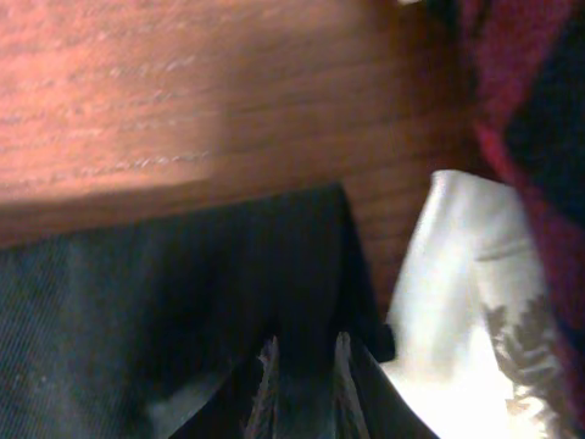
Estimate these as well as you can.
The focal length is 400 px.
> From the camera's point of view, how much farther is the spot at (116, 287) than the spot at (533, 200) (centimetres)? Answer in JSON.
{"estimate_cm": 3.9}
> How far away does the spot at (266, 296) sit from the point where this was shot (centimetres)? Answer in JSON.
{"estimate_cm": 10.7}
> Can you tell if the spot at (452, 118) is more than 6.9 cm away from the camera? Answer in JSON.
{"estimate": true}
